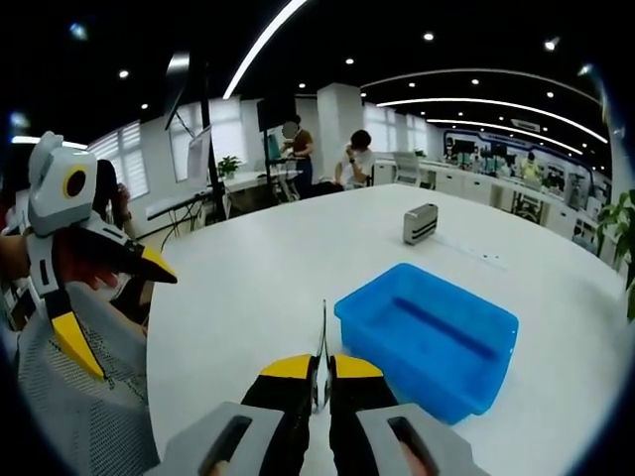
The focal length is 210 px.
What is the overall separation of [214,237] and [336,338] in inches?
18.61

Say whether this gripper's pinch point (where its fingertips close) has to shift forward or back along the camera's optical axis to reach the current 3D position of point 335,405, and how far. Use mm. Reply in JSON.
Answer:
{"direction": "back", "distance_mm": 66}

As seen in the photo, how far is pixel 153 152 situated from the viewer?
287.5cm

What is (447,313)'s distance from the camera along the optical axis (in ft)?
0.67

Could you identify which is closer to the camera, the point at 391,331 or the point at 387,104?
the point at 391,331

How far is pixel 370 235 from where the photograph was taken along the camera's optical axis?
18.23 inches

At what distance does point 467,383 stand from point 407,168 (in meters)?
2.95

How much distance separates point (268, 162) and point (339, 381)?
1909 millimetres

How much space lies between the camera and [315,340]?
0.22 m

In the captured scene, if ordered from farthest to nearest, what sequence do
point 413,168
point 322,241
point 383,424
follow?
point 413,168
point 322,241
point 383,424

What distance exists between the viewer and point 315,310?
265mm

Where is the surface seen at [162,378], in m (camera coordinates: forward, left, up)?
(0.159, 0.182, -0.143)

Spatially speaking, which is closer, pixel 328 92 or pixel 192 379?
pixel 192 379

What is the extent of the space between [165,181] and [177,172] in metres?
0.33

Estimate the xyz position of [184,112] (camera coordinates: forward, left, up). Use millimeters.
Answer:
(2899, 2790, 2940)

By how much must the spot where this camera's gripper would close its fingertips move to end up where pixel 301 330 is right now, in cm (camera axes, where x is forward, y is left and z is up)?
(11.0, 2.5, -2.8)

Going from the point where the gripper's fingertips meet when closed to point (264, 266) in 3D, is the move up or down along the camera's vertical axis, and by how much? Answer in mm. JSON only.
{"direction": "up", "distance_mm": 40}

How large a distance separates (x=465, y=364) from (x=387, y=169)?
3188 millimetres

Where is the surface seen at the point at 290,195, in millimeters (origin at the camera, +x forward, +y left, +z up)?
(2338, 335, 679)

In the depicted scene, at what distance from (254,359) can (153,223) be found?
15.697 feet

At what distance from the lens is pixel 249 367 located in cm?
18.9

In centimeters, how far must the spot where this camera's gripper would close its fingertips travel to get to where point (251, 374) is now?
11.0

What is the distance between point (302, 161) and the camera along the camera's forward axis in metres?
2.40

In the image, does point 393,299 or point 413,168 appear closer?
point 393,299

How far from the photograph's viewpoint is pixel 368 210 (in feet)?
2.10

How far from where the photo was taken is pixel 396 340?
0.20m

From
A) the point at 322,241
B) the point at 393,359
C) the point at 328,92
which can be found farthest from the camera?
the point at 328,92
